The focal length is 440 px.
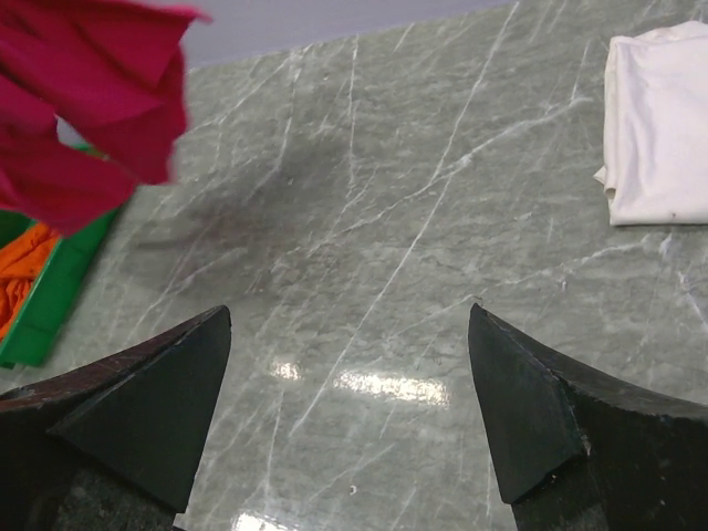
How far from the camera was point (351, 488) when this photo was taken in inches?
15.04

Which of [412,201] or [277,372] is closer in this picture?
[277,372]

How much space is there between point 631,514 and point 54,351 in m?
0.73

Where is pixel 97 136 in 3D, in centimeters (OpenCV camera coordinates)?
(-23.7, -11.3, 38.3)

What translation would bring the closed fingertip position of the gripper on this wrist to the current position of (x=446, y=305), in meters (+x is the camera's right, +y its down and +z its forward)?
(0.087, 0.023, 0.278)

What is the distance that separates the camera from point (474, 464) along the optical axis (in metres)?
0.36

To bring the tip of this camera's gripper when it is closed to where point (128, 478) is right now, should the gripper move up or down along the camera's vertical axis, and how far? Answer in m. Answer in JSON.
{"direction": "down", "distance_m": 0.024}

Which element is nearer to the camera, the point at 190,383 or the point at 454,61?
the point at 190,383

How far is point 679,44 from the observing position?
0.44m

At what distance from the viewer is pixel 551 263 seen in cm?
40.8

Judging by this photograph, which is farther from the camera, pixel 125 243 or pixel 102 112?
pixel 125 243

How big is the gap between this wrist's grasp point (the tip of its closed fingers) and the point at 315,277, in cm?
35.5

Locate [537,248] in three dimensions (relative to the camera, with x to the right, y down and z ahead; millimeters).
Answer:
(169, -15, 420)

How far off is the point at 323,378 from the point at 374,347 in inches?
2.40

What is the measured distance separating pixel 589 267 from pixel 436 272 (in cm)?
14.2

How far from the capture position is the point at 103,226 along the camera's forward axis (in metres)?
0.68

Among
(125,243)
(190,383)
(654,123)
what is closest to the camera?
(190,383)

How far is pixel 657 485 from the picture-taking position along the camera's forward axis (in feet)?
0.18

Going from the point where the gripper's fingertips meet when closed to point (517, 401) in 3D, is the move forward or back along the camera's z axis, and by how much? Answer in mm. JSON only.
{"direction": "back", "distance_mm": 49}

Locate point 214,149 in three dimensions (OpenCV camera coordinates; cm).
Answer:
(-23.7, -18.0, 68.6)

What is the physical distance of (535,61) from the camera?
530 mm

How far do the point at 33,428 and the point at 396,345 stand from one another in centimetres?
37.9

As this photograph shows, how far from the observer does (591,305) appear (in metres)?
0.38

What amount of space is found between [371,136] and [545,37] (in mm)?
252

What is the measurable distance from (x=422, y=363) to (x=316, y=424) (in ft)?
0.39

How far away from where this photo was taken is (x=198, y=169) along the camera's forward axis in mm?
677

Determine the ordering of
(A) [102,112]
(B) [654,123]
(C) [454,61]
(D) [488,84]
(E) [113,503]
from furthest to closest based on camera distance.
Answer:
(C) [454,61] > (D) [488,84] > (B) [654,123] > (A) [102,112] > (E) [113,503]
